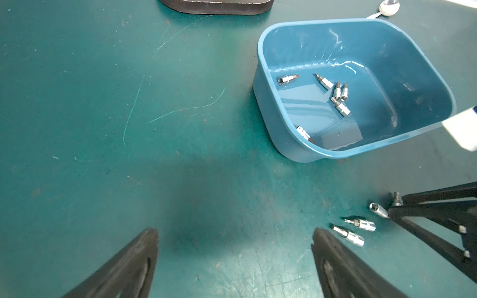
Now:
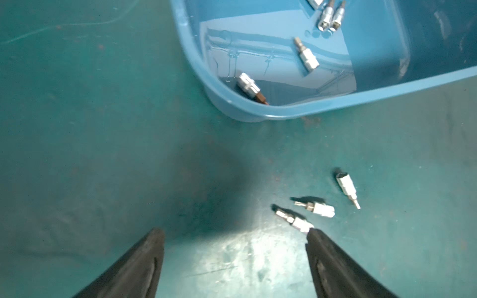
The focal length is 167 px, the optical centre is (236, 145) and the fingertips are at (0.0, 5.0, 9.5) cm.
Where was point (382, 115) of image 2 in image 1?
[388, 153]
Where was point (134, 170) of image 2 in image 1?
[231, 200]
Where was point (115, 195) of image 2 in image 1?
[220, 218]
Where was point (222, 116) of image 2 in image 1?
[283, 159]
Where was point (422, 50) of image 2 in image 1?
[404, 111]
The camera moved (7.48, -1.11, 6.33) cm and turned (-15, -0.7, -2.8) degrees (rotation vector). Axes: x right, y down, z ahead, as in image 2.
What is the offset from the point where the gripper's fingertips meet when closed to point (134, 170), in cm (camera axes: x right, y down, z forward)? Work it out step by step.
Match in image 1: (231, 200)
Lens distortion: small
Corrected for the turn = (231, 200) rotated by (15, 0.7, 2.8) degrees = (232, 154)
Parallax in x = 232 − 134 = 98 px
Pixels from centre = 232 − 236 = -4 px
Depth = (focal length × move right − pixels from centre × move ahead) / parallax = (167 × 7.48 − (-4) × 6.33) / 98 = (1249.16 − (-25.32)) / 98 = 1274.48 / 98 = 13.0 cm
Right of the camera ≈ -7.9 cm
Down from the camera ≈ 1.8 cm
Offset = (right, down, depth) − fingertips = (-7.9, 1.8, 13.0) − (0.0, 5.0, 9.5) = (-7.9, -3.2, 3.5) cm
If I closed now, would that point be between the fingertips? no
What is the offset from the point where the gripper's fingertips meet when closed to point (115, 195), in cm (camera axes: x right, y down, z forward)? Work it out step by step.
Match in image 1: (220, 218)
Lens distortion: small
Corrected for the turn = (220, 218) rotated by (15, 0.7, 2.8) degrees = (221, 170)
Parallax in x = 221 − 115 = 106 px
Pixels from centre = 221 − 236 = -15 px
Depth = (focal length × move right − pixels from centre × move ahead) / parallax = (167 × 7.48 − (-15) × 6.33) / 106 = (1249.16 − (-94.95)) / 106 = 1344.11 / 106 = 12.7 cm
Right of the camera ≈ -9.3 cm
Down from the camera ≈ 3.5 cm
Offset = (right, down, depth) − fingertips = (-9.3, 3.5, 12.7) − (0.0, 5.0, 9.5) = (-9.3, -1.5, 3.2) cm
If I closed now, would that point be between the fingertips? no
